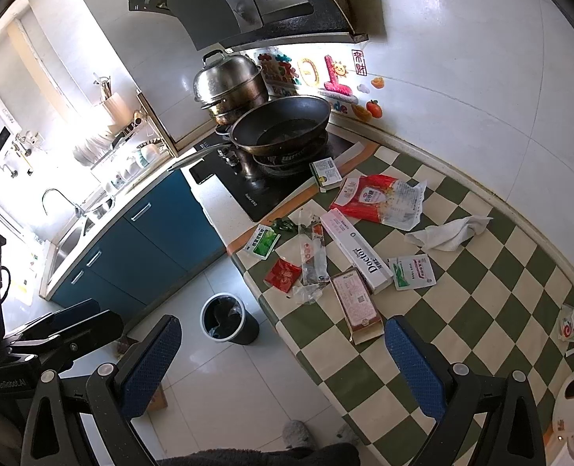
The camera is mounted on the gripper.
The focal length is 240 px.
- please estimate depth for the red-white wrapper at (380,198)
a. 56.0 centimeters
b. 179.3 centimeters
c. 100.2 centimeters
- a
- Please report how much more distance separates the camera from point (297,141) than from the crumpled tissue at (449,234).
a. 16.5 centimeters
b. 10.5 centimeters
- a
- how far away is the red sachet at (282,275) from the camera in this shot
a. 79.1 centimeters
b. 34.3 centimeters
c. 52.1 centimeters
d. 120.2 centimeters
- c
- the camera and the lined trash bin at (228,322) more than 200 centimeters apart?
a. Yes
b. No
- b
- From the camera, how far is point (197,280)?
a. 159.7 centimeters
b. 80.3 centimeters
c. 632.8 centimeters
d. 317.9 centimeters
- a
